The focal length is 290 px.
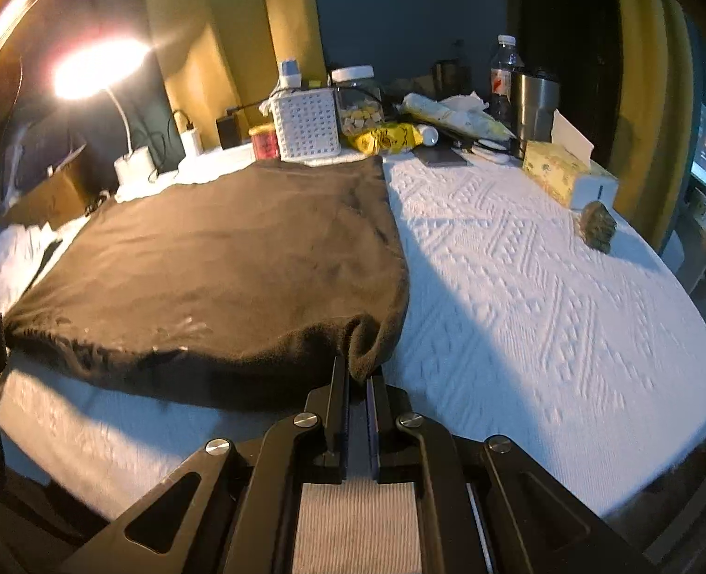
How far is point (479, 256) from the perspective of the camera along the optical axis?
0.220m

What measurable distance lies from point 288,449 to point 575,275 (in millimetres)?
250

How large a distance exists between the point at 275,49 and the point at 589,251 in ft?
1.822

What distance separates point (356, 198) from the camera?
0.275 m

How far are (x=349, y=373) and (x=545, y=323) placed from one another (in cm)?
14.7

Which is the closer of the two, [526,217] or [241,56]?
[526,217]

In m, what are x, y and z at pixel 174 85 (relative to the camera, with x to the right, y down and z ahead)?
(-0.355, -0.399, 0.376)

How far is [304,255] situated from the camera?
21.3 centimetres

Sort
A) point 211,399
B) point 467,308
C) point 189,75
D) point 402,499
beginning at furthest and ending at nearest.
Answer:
point 189,75 > point 467,308 > point 211,399 > point 402,499

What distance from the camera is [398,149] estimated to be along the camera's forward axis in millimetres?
403

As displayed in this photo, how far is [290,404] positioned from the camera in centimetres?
13.3

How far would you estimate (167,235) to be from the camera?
27.1 centimetres

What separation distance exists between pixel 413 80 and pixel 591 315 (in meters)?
0.750

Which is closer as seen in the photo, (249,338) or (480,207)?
(249,338)

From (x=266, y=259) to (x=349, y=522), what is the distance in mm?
185

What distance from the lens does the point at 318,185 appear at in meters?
0.303

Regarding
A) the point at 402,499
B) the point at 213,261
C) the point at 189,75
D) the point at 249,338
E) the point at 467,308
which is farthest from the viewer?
the point at 189,75

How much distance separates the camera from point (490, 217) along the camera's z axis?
261mm

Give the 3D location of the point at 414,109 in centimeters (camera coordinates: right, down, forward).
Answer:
(9.3, -27.1, 36.7)

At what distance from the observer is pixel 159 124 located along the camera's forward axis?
1.433ft

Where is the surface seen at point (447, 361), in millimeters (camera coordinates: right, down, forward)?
(55, 44, 157)

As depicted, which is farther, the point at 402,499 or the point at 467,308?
the point at 467,308

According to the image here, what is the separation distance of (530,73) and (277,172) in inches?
16.47
